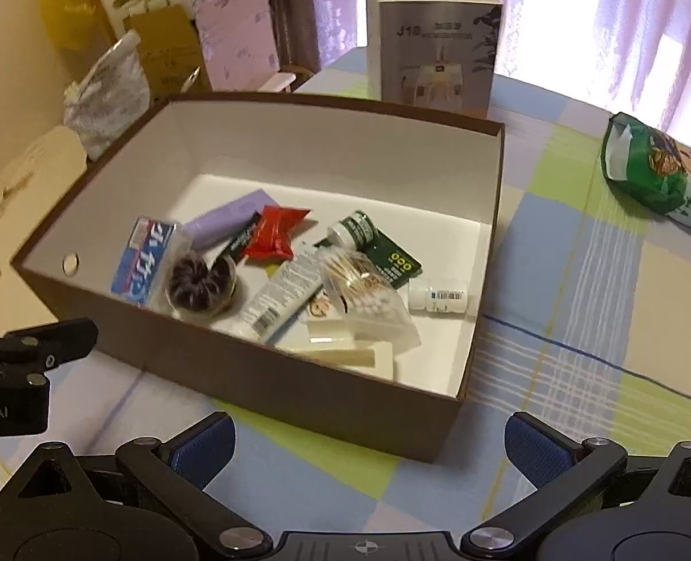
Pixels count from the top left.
The picture puts point <114, 209> at a depth of 14.6 inches.
Going straight from point <114, 209> to point <312, 516> covers 12.9 inches.
Point <80, 450> sits 11.2 inches from the camera.
Along the camera's viewing axis, point <344, 196> is 17.3 inches out.
Point <288, 459> has a depth from the camera of 11.0 inches.
